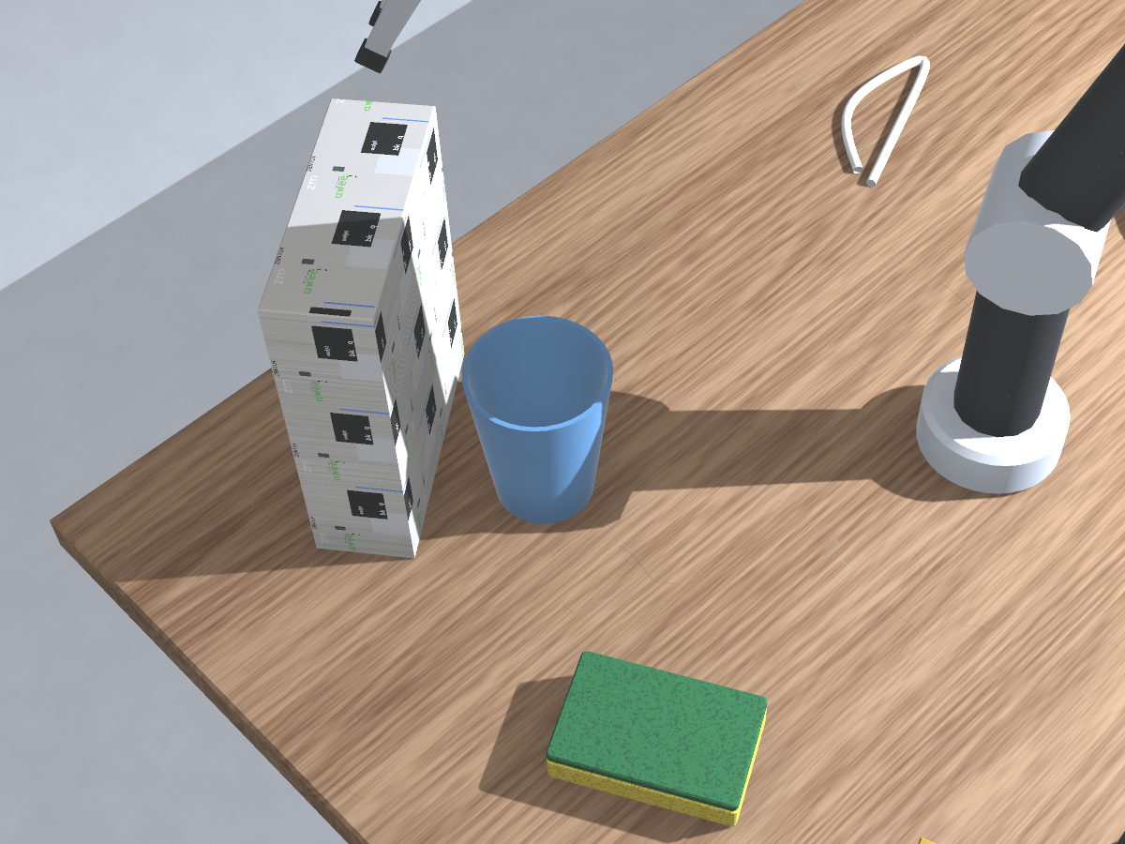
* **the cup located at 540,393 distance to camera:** 1041 mm.
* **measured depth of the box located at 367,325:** 868 mm.
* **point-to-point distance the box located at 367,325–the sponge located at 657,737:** 264 mm.
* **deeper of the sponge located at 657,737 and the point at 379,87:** The point at 379,87.
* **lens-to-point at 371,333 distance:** 872 mm.
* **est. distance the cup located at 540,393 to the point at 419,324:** 100 mm.
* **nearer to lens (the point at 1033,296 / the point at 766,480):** The point at 1033,296.
